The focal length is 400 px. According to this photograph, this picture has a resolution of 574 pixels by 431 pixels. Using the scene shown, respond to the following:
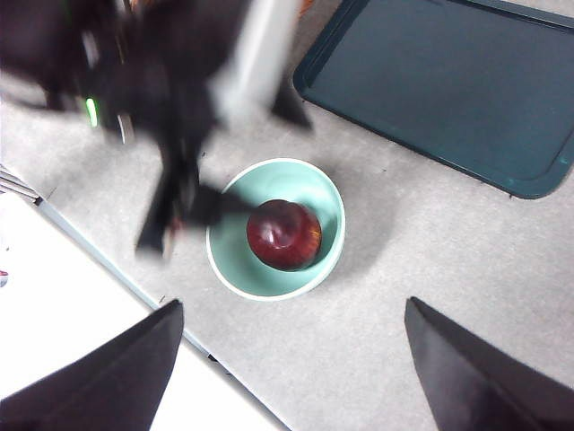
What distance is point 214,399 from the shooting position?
1.164ft

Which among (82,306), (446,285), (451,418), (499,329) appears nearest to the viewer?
(451,418)

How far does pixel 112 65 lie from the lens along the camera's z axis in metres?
0.184

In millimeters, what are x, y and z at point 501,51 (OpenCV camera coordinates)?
(185, -145, 362)

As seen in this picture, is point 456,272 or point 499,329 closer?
point 499,329

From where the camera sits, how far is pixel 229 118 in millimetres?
183

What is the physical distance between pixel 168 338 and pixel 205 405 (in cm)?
28.4

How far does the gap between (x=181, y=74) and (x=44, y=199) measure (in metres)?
0.420

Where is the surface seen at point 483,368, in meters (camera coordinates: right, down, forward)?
(0.038, 0.031, 0.081)

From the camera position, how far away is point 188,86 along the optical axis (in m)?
0.179

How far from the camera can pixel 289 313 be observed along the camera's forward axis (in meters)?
0.357

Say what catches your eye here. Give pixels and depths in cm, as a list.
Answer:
- dark tray (448,81): 37.0 cm

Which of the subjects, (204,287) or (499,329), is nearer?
(499,329)

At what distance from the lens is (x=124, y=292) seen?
16.62 inches

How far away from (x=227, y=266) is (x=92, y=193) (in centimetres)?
23.9

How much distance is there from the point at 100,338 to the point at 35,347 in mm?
87

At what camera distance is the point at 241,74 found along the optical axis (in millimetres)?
160

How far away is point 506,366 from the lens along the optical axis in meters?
0.081
